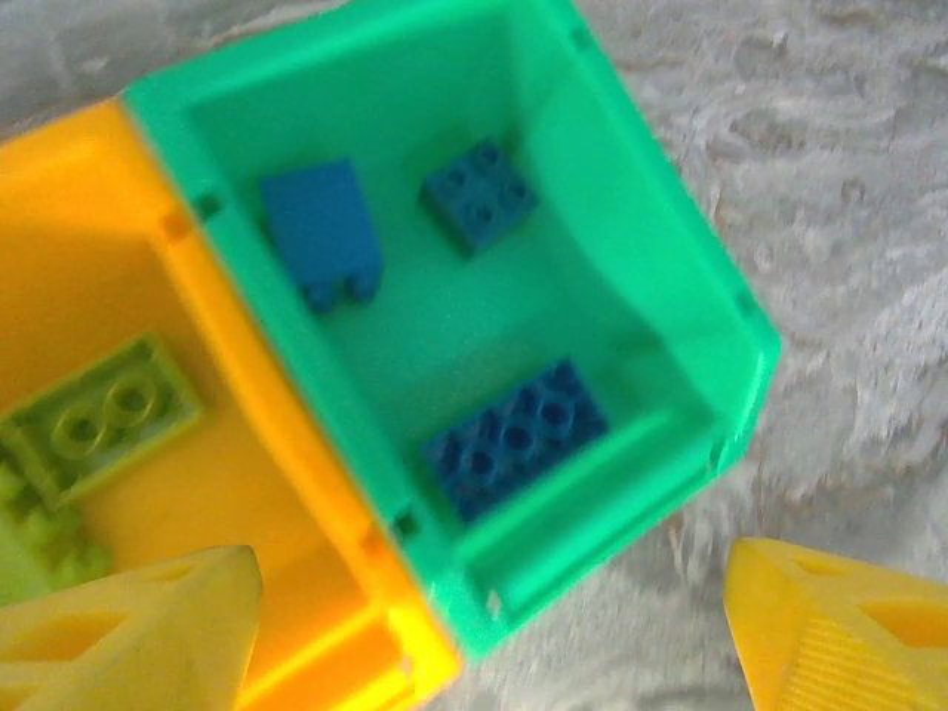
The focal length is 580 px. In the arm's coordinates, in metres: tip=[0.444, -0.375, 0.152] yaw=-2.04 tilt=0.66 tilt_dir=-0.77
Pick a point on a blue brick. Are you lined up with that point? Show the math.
Blue brick: pixel (541, 422)
Going straight down, the gripper lands at: (445, 537)
Offset right in the image ≈ 0.041 m
Offset up in the image ≈ 0.031 m
Image right, in the arm's axes = (cos(yaw), sin(yaw)) = (cos(-2.04), sin(-2.04)) = (-0.452, -0.892)
Image up, in the arm's axes = (-sin(yaw), cos(yaw)) = (0.892, -0.452)
Move = offset right * image right + offset up * image up = 0.041 * (-0.452, -0.892) + 0.031 * (0.892, -0.452) = (0.009, -0.051) m
New position = tip + move = (0.444, -0.375) + (0.009, -0.051) = (0.453, -0.426) m
Distance to move = sqrt(0.009^2 + (-0.051)^2) = 0.052 m
Lined up (within 0.02 m)? 0.052 >= 0.02, so no
